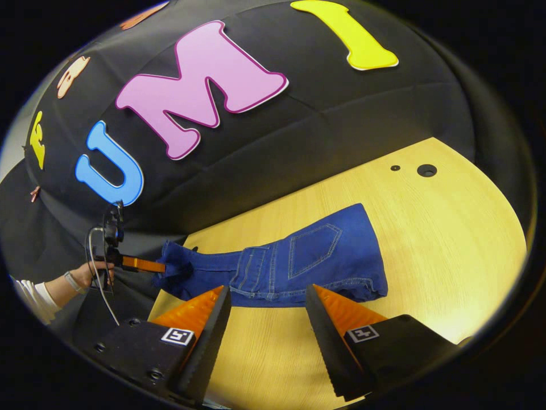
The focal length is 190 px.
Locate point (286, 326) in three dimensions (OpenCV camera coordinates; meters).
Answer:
(0.028, 0.246, 0.257)

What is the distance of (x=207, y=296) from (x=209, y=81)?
436 millimetres

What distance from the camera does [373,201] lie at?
0.37 m

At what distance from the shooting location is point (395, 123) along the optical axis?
357 millimetres

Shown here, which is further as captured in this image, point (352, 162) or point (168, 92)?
point (352, 162)

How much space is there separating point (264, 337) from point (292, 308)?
9.0 centimetres

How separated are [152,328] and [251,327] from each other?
30.9cm

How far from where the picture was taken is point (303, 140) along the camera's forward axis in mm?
414

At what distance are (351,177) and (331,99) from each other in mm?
239

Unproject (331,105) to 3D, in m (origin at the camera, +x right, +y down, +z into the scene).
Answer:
(0.138, -0.257, 0.342)

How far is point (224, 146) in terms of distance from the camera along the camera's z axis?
41.8 centimetres

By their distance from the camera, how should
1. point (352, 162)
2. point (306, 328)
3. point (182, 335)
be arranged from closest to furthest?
point (182, 335) → point (306, 328) → point (352, 162)

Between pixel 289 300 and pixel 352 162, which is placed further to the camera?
pixel 352 162

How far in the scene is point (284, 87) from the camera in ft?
1.03

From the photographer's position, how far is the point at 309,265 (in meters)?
0.32

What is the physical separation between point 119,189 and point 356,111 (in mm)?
783

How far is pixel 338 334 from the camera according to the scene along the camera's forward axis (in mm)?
71

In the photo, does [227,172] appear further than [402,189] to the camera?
Yes

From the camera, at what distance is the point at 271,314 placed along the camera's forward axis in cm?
29.2

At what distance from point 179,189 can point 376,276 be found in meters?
0.56

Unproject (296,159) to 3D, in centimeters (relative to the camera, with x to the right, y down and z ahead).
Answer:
(6.1, -13.4, 45.9)

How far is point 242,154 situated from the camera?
0.44 meters

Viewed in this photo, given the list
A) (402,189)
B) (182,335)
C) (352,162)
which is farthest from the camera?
(352,162)
